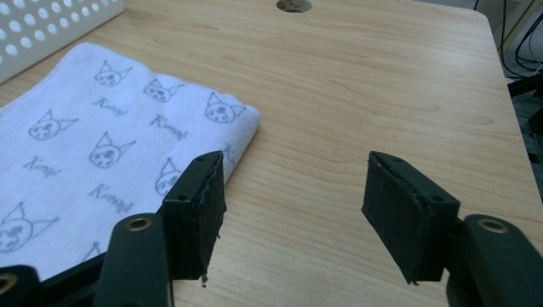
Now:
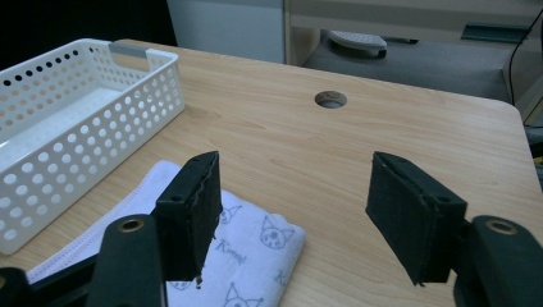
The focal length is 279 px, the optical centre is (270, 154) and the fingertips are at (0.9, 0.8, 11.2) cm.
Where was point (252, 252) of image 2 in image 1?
[195, 127]
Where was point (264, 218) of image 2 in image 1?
[210, 94]
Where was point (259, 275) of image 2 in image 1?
[201, 148]
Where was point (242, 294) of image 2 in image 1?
[180, 167]
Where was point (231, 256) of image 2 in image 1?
[168, 131]
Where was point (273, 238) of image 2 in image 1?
[220, 113]
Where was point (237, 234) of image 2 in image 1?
[177, 111]
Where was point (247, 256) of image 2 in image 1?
[188, 131]
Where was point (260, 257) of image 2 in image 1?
[204, 132]
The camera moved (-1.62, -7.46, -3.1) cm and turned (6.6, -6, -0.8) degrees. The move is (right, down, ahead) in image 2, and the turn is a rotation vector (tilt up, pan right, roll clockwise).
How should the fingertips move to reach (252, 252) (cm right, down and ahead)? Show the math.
Same point in image 1: (195, 127)
Lens distortion: small
With the camera's turn undone = (195, 127) rotated by (-6.6, 6, 0.8) degrees = (226, 159)
Shift in y = 159 - 252 = -93 px
Pixels from centre = 159 - 154 = 5 px
Depth = (focal length × move down - pixels from centre × move ahead) / shift = (279 × (-7.46) - 5 × (-3.1)) / (-93) = (-2081.34 - (-15.5)) / (-93) = -2065.84 / (-93) = 22.2 cm
Right of the camera = (x - centre x) × depth / focal length = (252 - 270) × 22.2 / 279 = -1.4 cm
Down from the camera = (y - centre y) × depth / focal length = (252 - 154) × 22.2 / 279 = 7.8 cm
From the fingertips = (right, down, depth) - fingertips = (-1.4, 7.8, 22.2) - (0.9, 0.8, 11.2) = (-2.3, 7.0, 11.0) cm
Between the fingers? no
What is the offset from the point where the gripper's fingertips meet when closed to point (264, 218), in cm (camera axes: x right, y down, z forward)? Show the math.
Same point in image 1: (210, 94)
Lens distortion: small
With the camera's turn undone = (210, 94) rotated by (-6.6, 6, 0.8) degrees = (241, 127)
Shift in y = 127 - 218 = -91 px
Pixels from centre = 127 - 154 = -27 px
Depth = (focal length × move down - pixels from centre × move ahead) / shift = (279 × (-7.46) - (-27) × (-3.1)) / (-91) = (-2081.34 - 83.7) / (-91) = -2165.04 / (-91) = 23.8 cm
Right of the camera = (x - centre x) × depth / focal length = (264 - 270) × 23.8 / 279 = -0.5 cm
Down from the camera = (y - centre y) × depth / focal length = (218 - 154) × 23.8 / 279 = 5.5 cm
From the fingertips = (right, down, depth) - fingertips = (-0.5, 5.5, 23.8) - (0.9, 0.8, 11.2) = (-1.4, 4.7, 12.6) cm
Between the fingers? no
